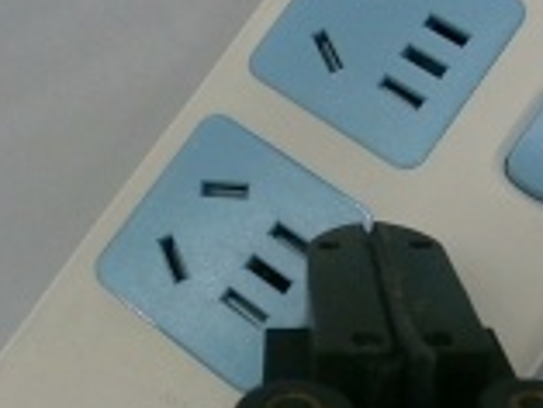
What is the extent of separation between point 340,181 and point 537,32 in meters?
0.039

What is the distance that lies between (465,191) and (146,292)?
0.052m

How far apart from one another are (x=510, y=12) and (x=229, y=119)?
0.159 ft

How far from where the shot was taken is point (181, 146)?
0.414 ft

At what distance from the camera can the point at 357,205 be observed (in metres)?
0.117

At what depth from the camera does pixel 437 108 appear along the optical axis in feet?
0.388

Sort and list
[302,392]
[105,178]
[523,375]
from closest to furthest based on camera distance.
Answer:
1. [302,392]
2. [523,375]
3. [105,178]

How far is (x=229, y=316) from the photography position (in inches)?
4.60

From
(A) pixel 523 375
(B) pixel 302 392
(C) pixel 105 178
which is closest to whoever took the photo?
(B) pixel 302 392

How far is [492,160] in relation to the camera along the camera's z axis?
11.4 cm

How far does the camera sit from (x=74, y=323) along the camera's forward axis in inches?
4.81

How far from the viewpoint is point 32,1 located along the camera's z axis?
0.178 meters

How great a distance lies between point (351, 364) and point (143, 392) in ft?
0.169

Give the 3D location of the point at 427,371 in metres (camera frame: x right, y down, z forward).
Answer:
(0.016, 0.017, 0.074)

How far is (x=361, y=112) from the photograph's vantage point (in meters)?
0.121

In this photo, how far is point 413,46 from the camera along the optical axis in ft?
0.400

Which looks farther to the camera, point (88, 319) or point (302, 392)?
point (88, 319)

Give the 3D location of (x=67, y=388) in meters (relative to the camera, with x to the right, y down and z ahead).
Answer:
(-0.032, 0.029, 0.120)

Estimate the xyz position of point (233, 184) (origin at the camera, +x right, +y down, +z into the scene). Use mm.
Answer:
(-6, -3, 123)

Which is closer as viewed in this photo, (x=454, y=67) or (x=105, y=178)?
(x=454, y=67)

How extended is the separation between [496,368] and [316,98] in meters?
0.060
